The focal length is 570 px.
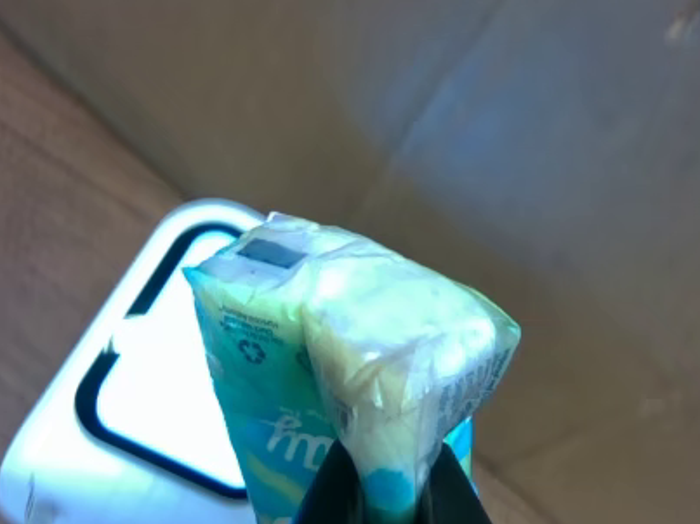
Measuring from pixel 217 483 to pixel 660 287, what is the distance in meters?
0.161

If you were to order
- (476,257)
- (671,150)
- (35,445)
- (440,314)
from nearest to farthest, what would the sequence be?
(440,314) → (671,150) → (35,445) → (476,257)

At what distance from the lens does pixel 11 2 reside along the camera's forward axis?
1.077ft

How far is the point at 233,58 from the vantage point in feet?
0.814

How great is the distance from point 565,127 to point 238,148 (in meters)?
0.162

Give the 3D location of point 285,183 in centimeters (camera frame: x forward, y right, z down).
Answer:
(27.2, -3.0, -3.7)

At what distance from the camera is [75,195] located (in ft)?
0.976

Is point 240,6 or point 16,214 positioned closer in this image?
point 240,6

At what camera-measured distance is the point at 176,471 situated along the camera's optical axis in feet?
0.597

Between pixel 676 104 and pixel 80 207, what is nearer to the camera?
pixel 676 104

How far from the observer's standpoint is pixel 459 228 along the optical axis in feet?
0.733

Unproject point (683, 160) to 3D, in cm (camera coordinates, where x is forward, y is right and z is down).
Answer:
(15.7, 9.9, -3.0)

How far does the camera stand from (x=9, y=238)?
10.82 inches

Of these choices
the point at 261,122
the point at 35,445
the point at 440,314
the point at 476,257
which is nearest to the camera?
the point at 440,314

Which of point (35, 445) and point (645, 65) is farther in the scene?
point (35, 445)

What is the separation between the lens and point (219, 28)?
24.5 centimetres

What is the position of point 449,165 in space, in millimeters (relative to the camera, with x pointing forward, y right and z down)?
(210, 38, -36)

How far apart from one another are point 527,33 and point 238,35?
0.415 ft

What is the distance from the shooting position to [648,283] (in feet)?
0.611

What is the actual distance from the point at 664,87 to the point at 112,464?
0.198 m

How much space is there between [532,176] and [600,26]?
0.054 m

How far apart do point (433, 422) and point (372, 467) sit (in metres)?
0.011

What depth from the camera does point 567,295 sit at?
0.210m
